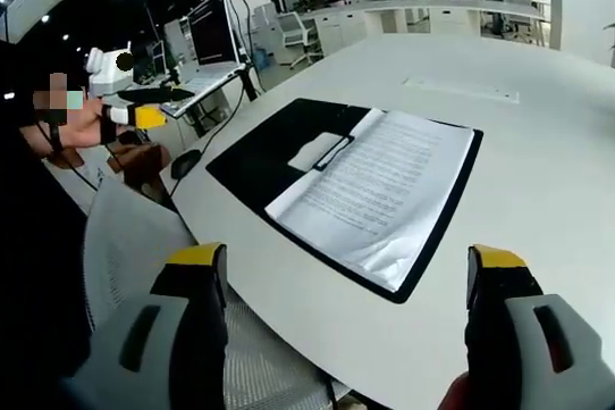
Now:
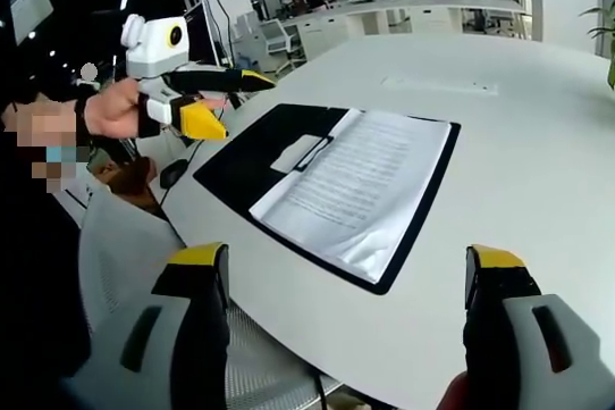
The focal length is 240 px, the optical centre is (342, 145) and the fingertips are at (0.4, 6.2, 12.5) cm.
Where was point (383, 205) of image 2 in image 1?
[405, 212]
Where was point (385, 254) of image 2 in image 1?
[406, 263]
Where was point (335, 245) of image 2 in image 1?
[355, 251]
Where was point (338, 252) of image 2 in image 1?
[358, 259]
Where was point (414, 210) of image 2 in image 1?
[436, 218]
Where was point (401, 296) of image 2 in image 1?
[420, 306]
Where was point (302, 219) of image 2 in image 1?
[321, 222]
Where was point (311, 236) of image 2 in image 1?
[330, 240]
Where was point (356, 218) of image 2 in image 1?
[378, 224]
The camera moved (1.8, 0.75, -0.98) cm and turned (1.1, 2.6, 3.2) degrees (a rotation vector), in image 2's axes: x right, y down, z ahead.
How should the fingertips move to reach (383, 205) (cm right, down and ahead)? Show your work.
Match in image 1: (405, 212)
Lens distortion: too large to triangulate
Depth by eye ≈ 28.7 cm
Right of the camera ≈ 5.1 cm
Down from the camera ≈ 7.4 cm
Offset = (right, down, depth) − fingertips = (5.1, 7.4, 28.7) − (0.4, 6.2, 12.5) = (4.7, 1.2, 16.2) cm
Between the fingers? no
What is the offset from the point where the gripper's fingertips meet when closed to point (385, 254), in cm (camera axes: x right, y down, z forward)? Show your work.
Match in image 1: (406, 263)
Lens distortion: too large to triangulate
Depth by eye ≈ 23.3 cm
Right of the camera ≈ 4.5 cm
Down from the camera ≈ 11.6 cm
Offset = (right, down, depth) − fingertips = (4.5, 11.6, 23.3) − (0.4, 6.2, 12.5) = (4.1, 5.4, 10.8) cm
Between the fingers? no
